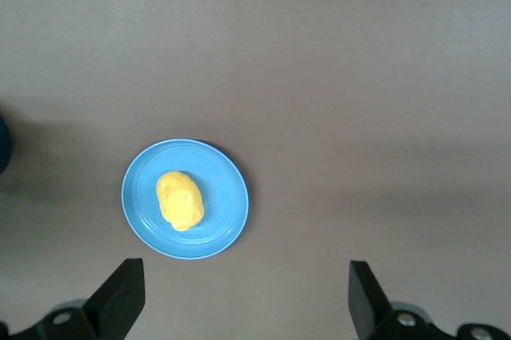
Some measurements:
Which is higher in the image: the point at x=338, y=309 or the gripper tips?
The gripper tips are higher in the image.
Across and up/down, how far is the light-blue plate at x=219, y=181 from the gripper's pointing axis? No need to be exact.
Move the gripper 68 millimeters to the left and 45 millimeters down.
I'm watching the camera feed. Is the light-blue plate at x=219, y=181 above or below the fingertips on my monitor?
The light-blue plate at x=219, y=181 appears above the fingertips in the photo.
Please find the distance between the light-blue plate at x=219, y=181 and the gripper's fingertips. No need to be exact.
383 millimeters in a straight line.
